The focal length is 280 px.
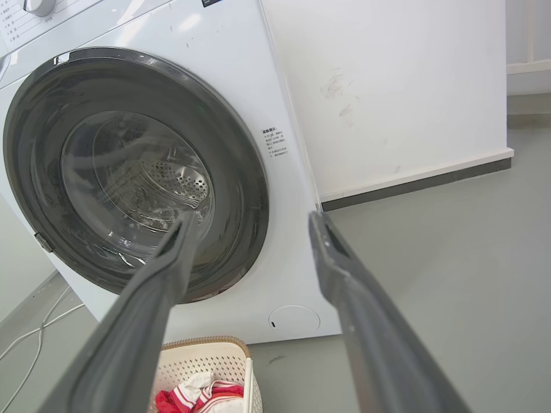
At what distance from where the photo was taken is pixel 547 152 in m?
1.062

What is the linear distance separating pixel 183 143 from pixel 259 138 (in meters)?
0.135

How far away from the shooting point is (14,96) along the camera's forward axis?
396 mm

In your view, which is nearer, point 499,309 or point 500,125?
point 499,309

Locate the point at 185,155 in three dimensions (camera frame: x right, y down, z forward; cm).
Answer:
(-16.3, -9.3, 49.5)

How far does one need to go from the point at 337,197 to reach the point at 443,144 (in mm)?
401

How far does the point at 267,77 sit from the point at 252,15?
77 mm

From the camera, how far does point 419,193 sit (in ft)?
3.589

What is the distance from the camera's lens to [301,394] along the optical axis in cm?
59.5

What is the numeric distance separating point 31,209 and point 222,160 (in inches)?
15.74

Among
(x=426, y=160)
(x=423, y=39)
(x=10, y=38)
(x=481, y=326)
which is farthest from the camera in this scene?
(x=426, y=160)

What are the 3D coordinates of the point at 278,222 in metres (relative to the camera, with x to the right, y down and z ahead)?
(0.003, 0.028, 0.514)

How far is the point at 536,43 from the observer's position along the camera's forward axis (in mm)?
1227

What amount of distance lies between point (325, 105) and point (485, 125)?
1.774ft

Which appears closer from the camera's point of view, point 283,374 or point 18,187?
point 18,187

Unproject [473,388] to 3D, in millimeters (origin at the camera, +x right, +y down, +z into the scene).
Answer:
(351, 325, 526)

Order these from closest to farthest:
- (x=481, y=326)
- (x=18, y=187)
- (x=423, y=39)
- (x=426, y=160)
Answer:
(x=18, y=187)
(x=481, y=326)
(x=423, y=39)
(x=426, y=160)

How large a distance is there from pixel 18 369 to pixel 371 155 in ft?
4.798

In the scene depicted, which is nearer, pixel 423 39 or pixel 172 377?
pixel 172 377

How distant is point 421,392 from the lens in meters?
0.056

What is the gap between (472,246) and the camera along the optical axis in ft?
2.656

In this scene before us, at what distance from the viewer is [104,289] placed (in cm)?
62.6

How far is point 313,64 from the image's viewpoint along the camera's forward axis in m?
0.924
